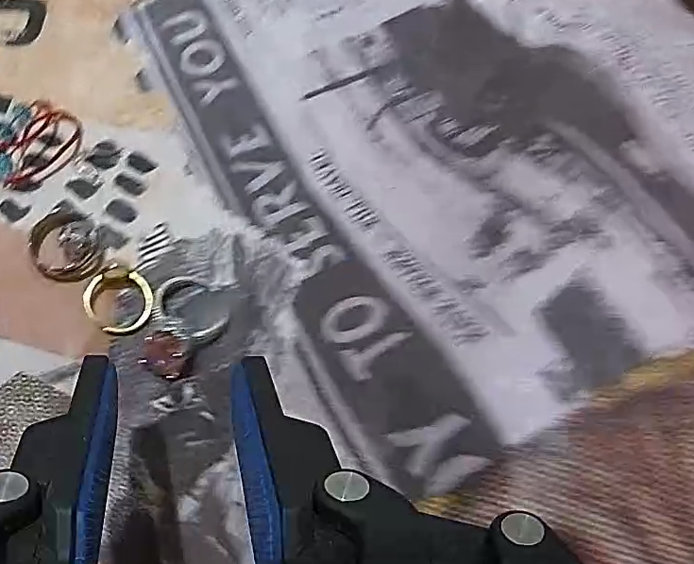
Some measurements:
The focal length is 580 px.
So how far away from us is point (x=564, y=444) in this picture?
4.2 inches

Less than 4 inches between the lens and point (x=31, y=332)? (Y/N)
N

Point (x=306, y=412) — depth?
5.1 inches

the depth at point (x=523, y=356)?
4.7 inches

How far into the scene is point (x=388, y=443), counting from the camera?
4.8 inches

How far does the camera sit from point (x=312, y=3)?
8.4 inches

